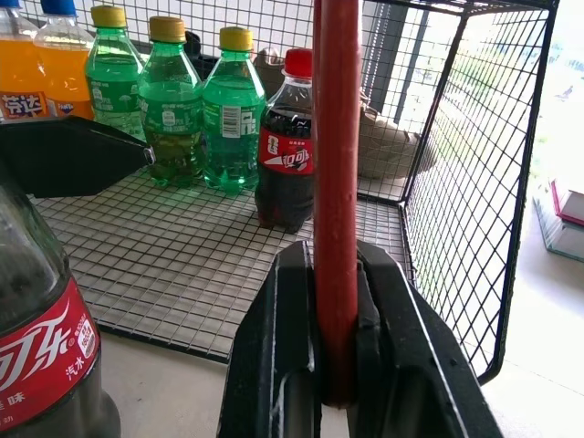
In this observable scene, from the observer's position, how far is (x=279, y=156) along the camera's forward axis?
0.282 m

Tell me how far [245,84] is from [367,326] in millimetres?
294

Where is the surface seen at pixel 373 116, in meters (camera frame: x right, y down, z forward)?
(0.104, -0.124, 0.436)

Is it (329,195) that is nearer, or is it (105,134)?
(329,195)

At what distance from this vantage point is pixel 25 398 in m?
0.117

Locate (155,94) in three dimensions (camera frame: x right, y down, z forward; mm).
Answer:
(-117, -110, 318)

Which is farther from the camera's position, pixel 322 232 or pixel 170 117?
pixel 170 117

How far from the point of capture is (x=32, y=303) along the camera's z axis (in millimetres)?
113

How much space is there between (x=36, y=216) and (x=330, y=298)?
0.389ft

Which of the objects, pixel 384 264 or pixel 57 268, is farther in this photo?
pixel 57 268

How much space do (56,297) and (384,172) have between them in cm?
36.8

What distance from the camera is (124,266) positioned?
269 millimetres

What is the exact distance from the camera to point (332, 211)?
0.060 m

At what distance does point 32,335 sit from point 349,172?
0.376ft

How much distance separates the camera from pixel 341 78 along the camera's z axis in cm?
5.9

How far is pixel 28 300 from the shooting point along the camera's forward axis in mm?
112

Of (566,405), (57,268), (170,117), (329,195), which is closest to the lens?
(329,195)

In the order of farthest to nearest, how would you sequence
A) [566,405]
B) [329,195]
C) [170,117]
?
[170,117] → [566,405] → [329,195]

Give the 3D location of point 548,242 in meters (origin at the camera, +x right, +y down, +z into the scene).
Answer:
(0.274, 0.025, 0.374)

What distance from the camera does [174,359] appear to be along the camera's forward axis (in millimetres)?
213

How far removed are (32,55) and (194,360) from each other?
0.350 metres

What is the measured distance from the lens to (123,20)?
32.9cm

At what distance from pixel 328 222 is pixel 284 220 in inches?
9.99
